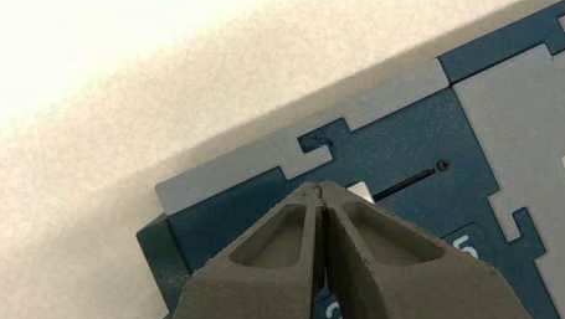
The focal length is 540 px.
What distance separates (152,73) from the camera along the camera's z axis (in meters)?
0.25

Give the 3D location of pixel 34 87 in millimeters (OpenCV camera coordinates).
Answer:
(-112, -33, 240)

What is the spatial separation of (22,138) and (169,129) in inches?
2.54

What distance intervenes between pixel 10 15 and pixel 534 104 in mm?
222

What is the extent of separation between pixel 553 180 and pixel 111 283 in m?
0.18

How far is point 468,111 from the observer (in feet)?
0.57

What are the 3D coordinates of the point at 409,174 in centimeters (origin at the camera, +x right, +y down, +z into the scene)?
(4.0, 0.4, 17.1)

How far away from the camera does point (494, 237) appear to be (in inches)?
6.85

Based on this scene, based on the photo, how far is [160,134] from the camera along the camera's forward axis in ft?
0.81

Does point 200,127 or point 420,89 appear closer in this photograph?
point 420,89

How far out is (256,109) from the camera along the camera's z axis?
25.2 cm

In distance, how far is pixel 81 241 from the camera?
24.2 centimetres

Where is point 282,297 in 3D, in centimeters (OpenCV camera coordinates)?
(0.0, 2.0, 8.1)

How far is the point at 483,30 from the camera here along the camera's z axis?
26.7 cm

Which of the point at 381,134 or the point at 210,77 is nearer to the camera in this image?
the point at 381,134

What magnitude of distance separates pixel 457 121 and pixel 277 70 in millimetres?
104

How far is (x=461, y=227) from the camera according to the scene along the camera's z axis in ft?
0.56

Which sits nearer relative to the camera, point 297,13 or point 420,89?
point 420,89

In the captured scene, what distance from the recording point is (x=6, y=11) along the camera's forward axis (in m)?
0.24

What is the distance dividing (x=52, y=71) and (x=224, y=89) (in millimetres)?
78

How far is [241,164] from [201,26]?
11.0 centimetres
